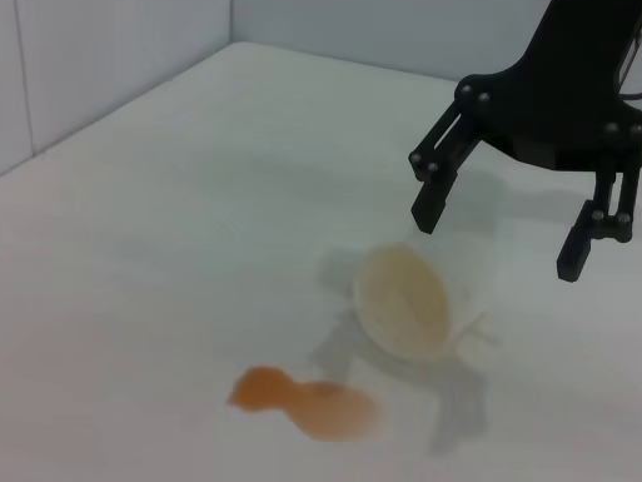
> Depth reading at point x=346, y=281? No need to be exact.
Around 531 millimeters
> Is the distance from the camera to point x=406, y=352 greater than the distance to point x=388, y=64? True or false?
False
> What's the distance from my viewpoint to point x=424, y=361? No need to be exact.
Around 466 millimeters
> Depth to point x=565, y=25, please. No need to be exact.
Around 388 millimeters
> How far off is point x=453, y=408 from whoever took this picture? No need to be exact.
Around 433 millimeters
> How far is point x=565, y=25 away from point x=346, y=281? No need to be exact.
Around 225 millimeters
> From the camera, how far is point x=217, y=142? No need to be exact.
Around 704 millimeters
